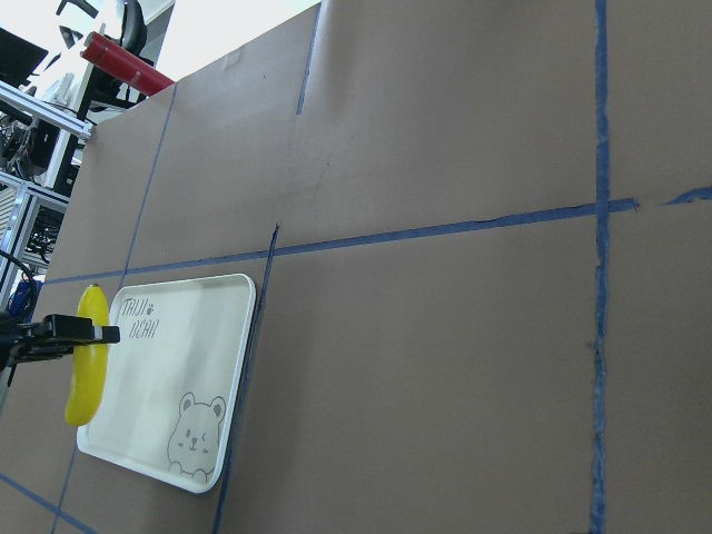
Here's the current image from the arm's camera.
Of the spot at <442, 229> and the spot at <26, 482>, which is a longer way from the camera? the spot at <26, 482>
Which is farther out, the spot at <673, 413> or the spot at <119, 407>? the spot at <119, 407>
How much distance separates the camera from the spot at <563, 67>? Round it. 47 cm
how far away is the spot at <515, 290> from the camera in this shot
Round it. 43 cm
